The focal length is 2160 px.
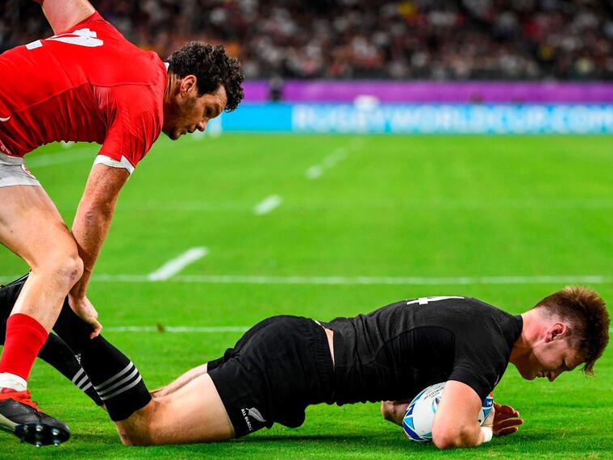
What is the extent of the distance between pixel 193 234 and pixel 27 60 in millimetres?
20788

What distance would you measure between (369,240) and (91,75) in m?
19.6

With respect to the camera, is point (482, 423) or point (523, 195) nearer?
point (482, 423)

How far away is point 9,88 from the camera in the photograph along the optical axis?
10729 mm

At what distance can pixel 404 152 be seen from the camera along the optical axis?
215 ft

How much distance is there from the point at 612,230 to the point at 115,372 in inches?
873

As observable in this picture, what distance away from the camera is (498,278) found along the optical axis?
24.2m

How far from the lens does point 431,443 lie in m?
11.4

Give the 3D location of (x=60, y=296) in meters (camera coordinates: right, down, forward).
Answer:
(-1.18, 0.32, 10.43)

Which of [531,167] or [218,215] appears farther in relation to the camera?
[531,167]

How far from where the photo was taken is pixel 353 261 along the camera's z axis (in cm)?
2664

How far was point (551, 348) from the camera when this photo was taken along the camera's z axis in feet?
36.7

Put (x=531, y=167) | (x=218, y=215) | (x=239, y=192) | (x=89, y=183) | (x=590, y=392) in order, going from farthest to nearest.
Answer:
(x=531, y=167) > (x=239, y=192) > (x=218, y=215) > (x=590, y=392) > (x=89, y=183)

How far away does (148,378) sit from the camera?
49.5 feet

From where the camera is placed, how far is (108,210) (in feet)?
34.4

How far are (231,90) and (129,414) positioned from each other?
71.8 inches

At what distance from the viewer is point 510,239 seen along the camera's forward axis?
30.6 metres

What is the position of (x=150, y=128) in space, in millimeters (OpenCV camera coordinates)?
(-773, -502, 10720)

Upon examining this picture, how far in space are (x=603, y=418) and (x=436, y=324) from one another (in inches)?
90.5

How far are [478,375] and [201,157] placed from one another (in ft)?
168

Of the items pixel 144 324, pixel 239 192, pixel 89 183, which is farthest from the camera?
pixel 239 192

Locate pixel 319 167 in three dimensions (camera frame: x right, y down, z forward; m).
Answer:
(0.32, -1.60, 55.37)
